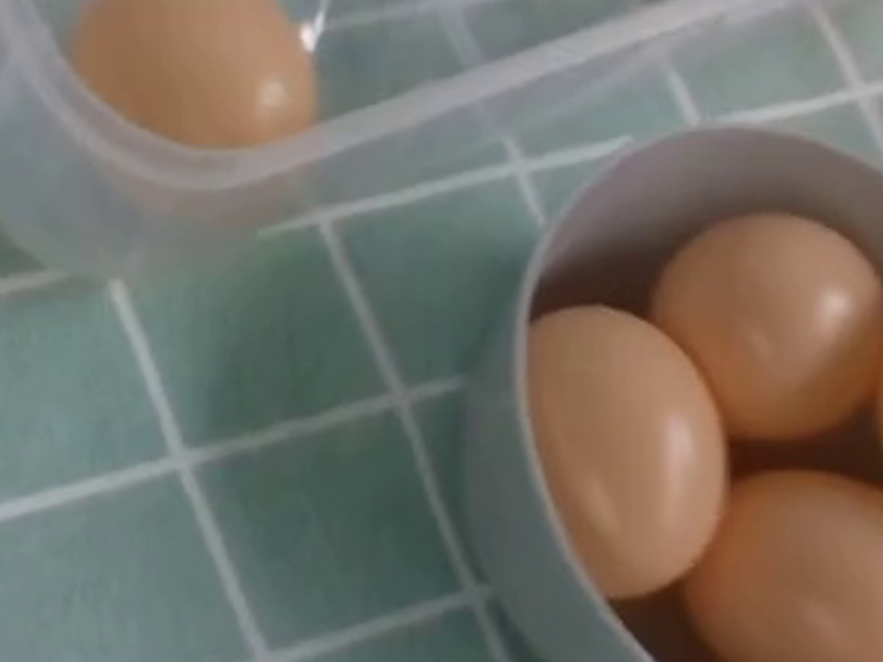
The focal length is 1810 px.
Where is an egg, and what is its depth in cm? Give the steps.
Location: (633, 450)
Edges: (583, 307), (674, 580)
Size in the image = √((674 - 583)² + (580 - 307)²) = 288 px
True size ≈ 5.0 cm
Distance from the camera = focal length × true size / size in the image = 1810 × 5.0 / 288 = 31.4 cm
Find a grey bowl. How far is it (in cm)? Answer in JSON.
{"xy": [665, 193], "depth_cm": 33.5}
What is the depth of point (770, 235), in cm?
33.1
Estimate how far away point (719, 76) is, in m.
0.38
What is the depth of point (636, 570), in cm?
30.6
